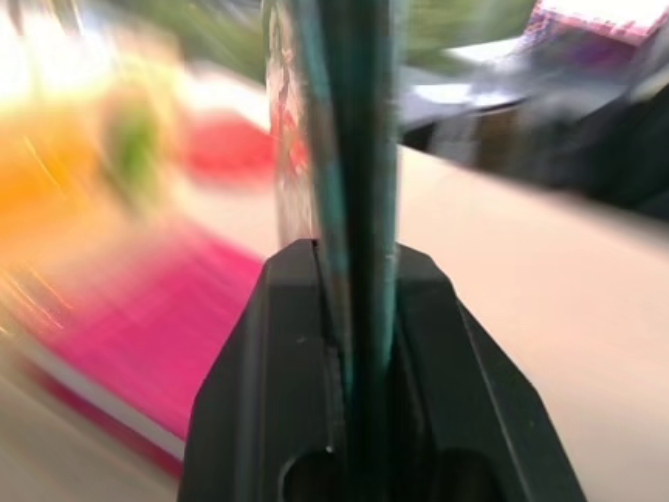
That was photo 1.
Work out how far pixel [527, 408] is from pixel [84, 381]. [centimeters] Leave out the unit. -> 29.1
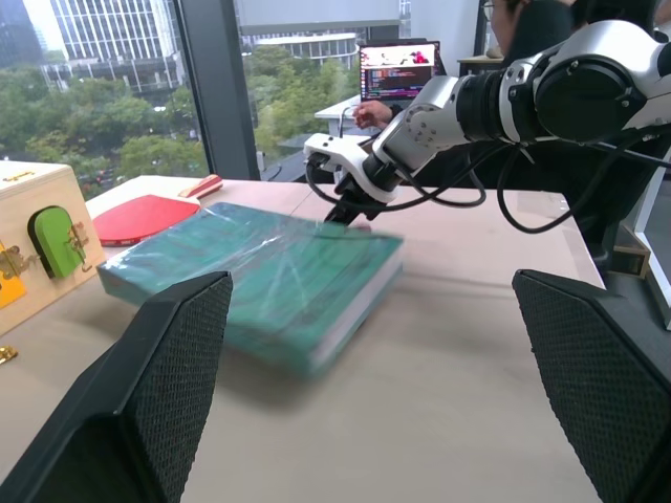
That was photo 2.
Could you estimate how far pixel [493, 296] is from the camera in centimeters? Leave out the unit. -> 39.0
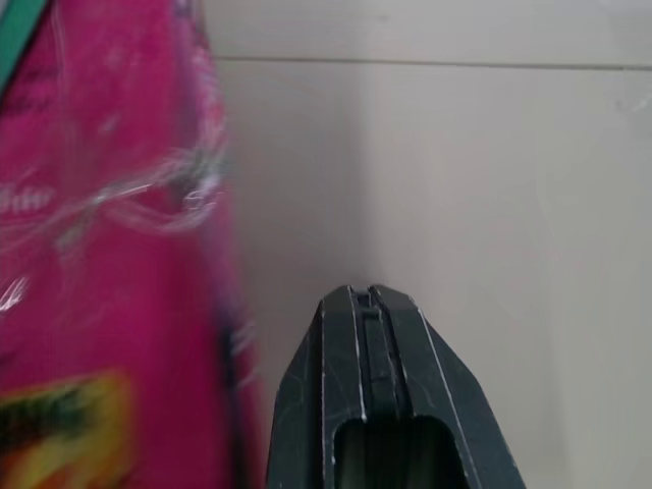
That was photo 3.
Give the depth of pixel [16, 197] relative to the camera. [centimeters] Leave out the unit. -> 9.0
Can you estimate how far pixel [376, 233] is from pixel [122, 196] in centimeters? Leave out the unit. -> 6.3
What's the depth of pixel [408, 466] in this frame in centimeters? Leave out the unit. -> 6.2
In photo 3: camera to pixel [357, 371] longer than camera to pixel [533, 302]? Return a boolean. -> false
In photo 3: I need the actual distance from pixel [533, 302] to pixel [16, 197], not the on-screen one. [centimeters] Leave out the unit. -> 12.8
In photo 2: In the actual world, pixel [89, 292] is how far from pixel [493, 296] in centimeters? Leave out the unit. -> 40.3
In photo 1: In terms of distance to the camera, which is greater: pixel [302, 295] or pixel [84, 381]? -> pixel [84, 381]
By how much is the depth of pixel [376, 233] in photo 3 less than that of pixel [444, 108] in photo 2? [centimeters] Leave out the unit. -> 24.8
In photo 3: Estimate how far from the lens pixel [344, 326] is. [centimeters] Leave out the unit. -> 7.2
